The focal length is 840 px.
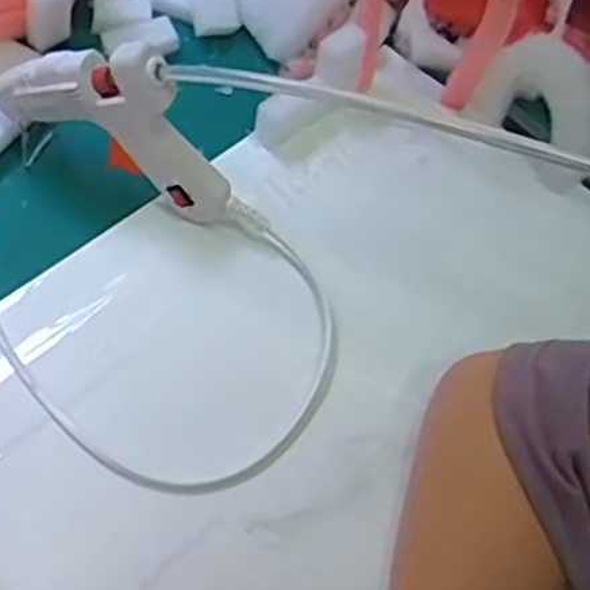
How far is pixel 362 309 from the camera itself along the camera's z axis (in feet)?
1.507

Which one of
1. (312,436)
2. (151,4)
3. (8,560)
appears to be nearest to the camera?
(8,560)

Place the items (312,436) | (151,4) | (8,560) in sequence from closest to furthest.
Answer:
1. (8,560)
2. (312,436)
3. (151,4)

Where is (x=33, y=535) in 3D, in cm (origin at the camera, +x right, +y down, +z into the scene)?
(-11.8, 10.8, 37.8)

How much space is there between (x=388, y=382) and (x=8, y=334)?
0.634ft

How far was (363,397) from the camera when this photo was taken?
437 millimetres

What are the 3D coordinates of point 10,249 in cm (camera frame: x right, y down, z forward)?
(-16.3, -2.5, 46.5)

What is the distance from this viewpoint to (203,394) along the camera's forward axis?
42.3 centimetres

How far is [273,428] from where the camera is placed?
420 mm

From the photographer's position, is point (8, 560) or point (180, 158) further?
point (180, 158)

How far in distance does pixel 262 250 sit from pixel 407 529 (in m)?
0.158

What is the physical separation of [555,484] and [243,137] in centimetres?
26.2

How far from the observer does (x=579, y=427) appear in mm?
346

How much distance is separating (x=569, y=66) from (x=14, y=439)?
359 mm

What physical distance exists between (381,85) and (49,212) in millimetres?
222

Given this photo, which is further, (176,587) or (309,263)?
(309,263)

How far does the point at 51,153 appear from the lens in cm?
48.7

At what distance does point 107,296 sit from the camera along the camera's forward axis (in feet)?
1.436

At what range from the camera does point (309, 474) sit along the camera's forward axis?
0.411 metres

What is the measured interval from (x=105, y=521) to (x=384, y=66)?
0.323 meters

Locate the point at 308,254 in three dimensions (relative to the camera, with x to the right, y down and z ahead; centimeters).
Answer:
(0.6, -2.2, 46.1)

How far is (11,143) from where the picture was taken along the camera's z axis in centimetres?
48.3

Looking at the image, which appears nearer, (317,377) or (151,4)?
(317,377)
